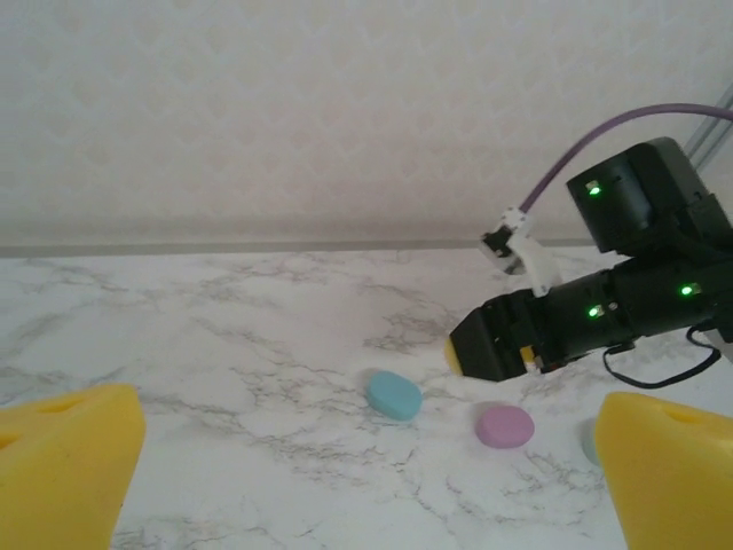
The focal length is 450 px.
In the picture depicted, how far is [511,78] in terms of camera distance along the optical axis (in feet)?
1.844

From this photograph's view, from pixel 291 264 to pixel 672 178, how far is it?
17.60 inches

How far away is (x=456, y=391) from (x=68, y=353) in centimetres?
41.7

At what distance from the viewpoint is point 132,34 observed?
42.2 cm

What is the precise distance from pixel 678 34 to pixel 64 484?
0.771 m

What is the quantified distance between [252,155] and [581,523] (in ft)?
1.757

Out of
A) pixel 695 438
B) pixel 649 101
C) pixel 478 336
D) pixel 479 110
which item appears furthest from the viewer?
pixel 649 101

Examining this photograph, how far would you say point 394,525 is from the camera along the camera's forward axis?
0.397m

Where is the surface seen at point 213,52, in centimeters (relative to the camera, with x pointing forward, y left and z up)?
(45.1, 15.4, 22.6)

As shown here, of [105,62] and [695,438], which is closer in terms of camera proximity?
[695,438]

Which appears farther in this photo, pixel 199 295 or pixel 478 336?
pixel 199 295

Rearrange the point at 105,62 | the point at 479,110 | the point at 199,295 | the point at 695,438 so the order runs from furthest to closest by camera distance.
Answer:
1. the point at 479,110
2. the point at 199,295
3. the point at 105,62
4. the point at 695,438

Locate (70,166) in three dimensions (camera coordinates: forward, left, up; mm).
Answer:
(498, 331, 121)

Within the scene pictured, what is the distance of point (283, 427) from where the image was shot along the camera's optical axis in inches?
17.36

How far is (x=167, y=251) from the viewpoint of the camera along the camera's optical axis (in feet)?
1.911

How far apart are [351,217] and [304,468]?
364mm

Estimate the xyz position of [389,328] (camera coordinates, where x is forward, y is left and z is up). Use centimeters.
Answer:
(56.5, -3.2, -6.8)

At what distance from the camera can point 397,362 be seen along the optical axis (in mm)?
528

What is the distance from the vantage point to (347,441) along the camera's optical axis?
44.5 cm

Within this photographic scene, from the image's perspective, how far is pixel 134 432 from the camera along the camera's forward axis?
0.095m

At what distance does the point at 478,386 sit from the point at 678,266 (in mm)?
289

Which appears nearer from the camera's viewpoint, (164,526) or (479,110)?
(164,526)

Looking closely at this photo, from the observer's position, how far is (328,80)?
503mm
